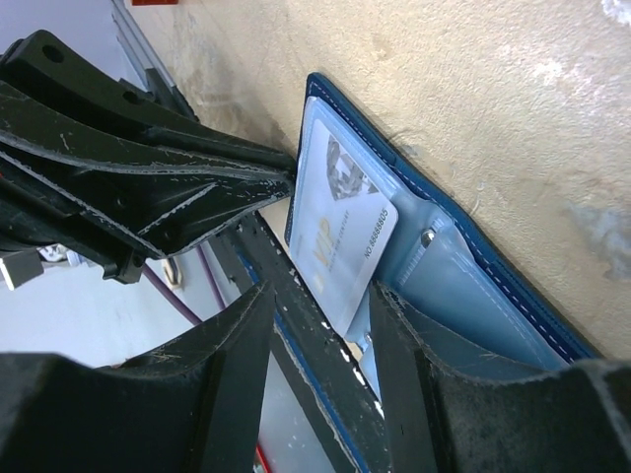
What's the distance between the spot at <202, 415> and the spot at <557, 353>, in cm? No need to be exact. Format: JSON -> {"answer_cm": 8}
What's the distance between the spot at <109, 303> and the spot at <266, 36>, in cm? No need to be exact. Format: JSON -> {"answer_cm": 281}
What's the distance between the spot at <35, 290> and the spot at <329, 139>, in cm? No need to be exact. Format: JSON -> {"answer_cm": 308}
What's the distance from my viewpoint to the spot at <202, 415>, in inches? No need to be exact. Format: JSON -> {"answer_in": 3}
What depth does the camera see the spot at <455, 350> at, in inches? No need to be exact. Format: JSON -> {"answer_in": 3}
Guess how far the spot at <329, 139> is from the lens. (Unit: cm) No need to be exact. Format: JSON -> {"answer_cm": 14}
